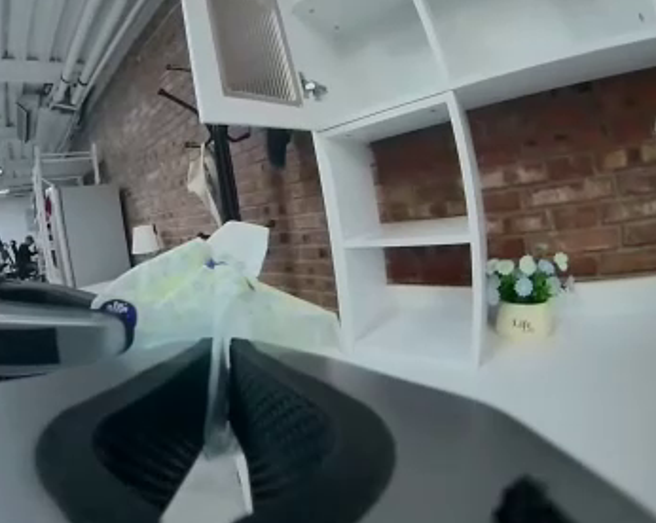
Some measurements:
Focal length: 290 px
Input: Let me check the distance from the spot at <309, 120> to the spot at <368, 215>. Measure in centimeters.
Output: 30.5 cm.
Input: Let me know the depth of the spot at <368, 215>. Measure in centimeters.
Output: 77.9 cm.
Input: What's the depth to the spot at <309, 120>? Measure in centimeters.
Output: 56.9 cm.
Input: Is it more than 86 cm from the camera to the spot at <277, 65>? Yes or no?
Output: No.
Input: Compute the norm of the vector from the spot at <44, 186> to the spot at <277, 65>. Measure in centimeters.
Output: 285.7 cm.
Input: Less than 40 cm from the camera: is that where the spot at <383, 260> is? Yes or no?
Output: No.
